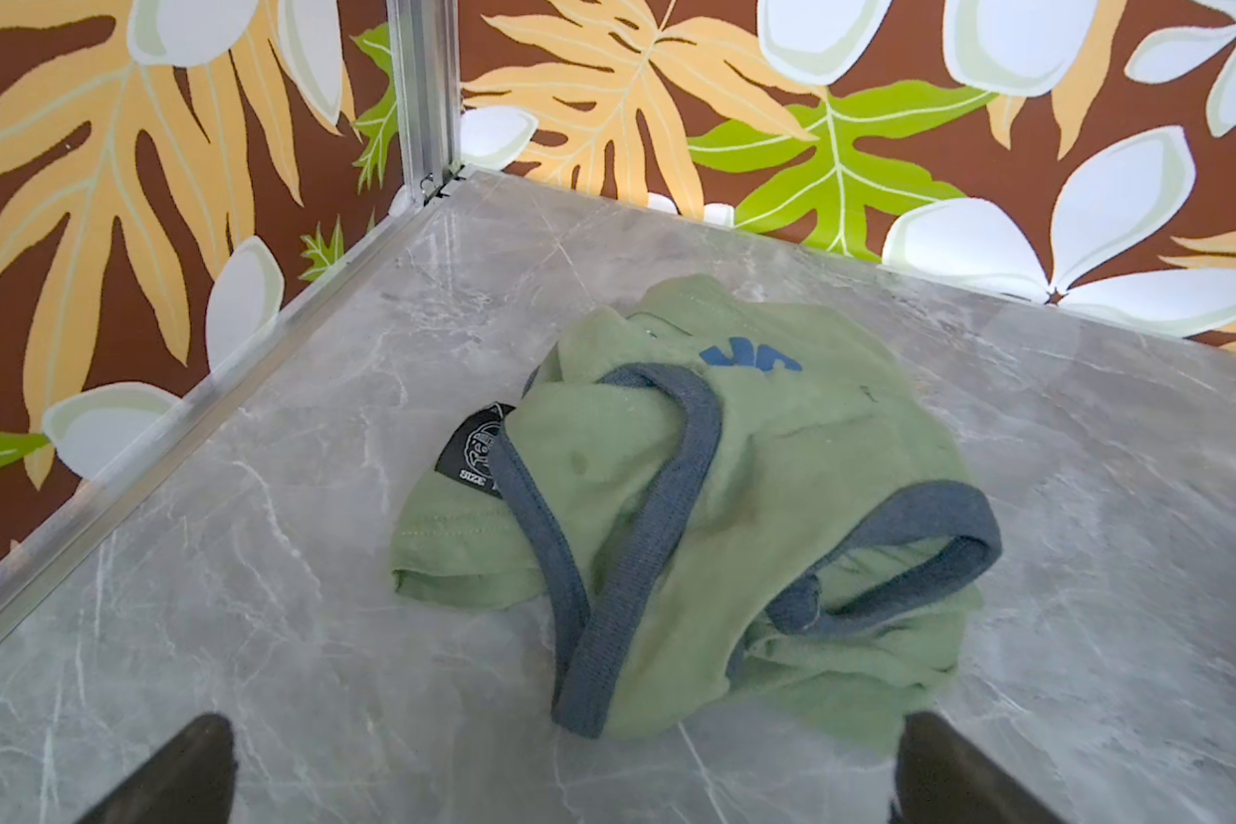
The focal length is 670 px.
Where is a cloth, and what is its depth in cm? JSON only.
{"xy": [736, 505], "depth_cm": 22.0}
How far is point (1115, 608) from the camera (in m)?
0.282
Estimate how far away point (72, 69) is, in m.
0.281
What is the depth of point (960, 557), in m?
0.238
